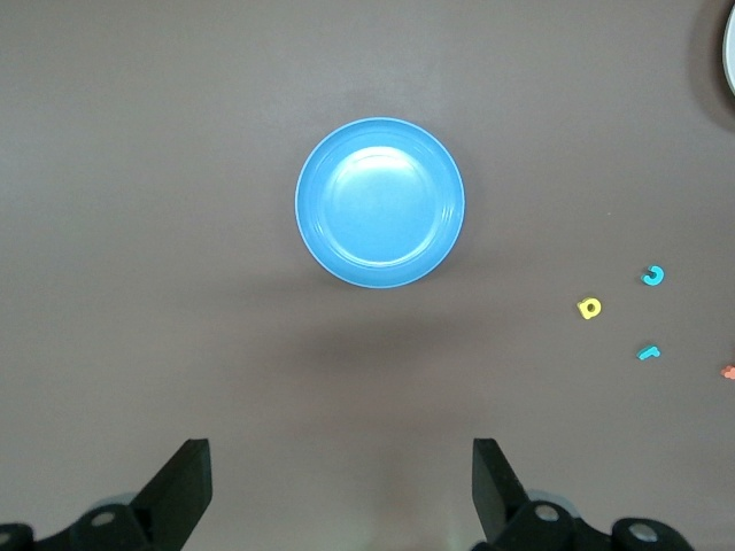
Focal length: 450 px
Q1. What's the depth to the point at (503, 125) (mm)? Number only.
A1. 521

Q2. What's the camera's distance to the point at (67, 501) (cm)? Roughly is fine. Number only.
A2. 64

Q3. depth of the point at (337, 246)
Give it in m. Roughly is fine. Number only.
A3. 0.55

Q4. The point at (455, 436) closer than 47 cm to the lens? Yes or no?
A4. no

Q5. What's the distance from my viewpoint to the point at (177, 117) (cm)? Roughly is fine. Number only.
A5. 52

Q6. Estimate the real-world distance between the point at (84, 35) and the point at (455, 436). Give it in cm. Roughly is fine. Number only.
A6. 67

